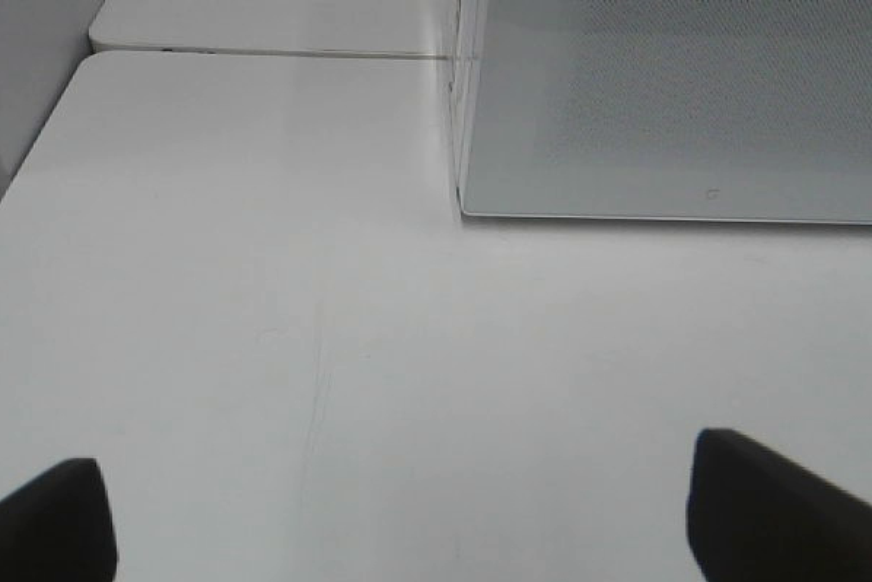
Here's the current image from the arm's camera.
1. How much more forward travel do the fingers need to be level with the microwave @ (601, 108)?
37 centimeters.
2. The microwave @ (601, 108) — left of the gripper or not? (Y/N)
N.
